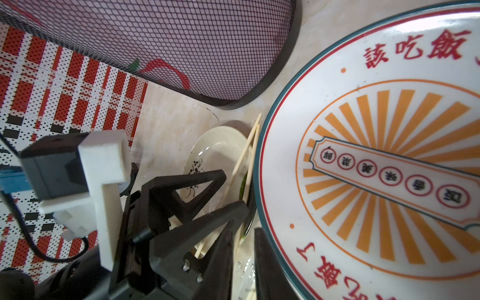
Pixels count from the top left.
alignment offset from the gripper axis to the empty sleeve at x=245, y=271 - Right by 0.3 centimetres, then down by 10.8 centimetres.
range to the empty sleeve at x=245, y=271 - 18.4 centimetres.
